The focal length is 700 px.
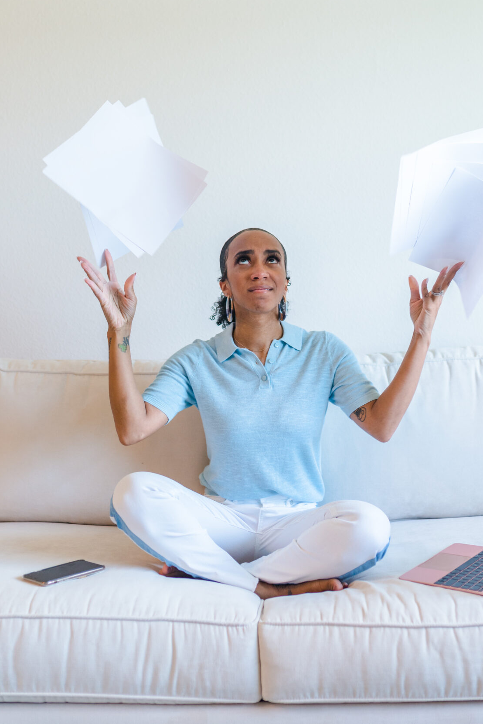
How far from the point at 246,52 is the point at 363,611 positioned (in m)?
1.72

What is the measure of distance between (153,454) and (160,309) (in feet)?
1.78

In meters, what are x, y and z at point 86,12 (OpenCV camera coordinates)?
(-0.48, -1.09, 2.21)

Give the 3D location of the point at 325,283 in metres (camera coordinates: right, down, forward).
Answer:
(0.27, -0.25, 2.21)

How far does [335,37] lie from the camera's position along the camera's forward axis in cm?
218

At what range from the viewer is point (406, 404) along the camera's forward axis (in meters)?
1.58

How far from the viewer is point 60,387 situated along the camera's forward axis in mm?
1951

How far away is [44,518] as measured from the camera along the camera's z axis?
1892 mm

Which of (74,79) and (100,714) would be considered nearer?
(100,714)

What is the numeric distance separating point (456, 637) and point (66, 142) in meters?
1.18

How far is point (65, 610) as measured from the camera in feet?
4.11

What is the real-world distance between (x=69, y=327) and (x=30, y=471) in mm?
542

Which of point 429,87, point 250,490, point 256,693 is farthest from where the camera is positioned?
point 429,87

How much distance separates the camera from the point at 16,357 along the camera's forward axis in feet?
7.51

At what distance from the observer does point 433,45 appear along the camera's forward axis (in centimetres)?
218

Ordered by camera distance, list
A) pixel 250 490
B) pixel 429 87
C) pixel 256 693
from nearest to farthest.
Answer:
pixel 256 693, pixel 250 490, pixel 429 87

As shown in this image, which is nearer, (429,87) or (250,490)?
(250,490)

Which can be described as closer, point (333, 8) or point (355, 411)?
point (355, 411)

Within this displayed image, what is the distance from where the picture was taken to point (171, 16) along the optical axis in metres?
2.20

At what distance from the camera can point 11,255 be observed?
225 cm

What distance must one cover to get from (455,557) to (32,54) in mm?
1924

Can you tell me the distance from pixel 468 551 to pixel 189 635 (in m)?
0.63

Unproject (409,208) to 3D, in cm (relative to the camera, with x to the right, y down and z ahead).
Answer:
(36, -33, 150)
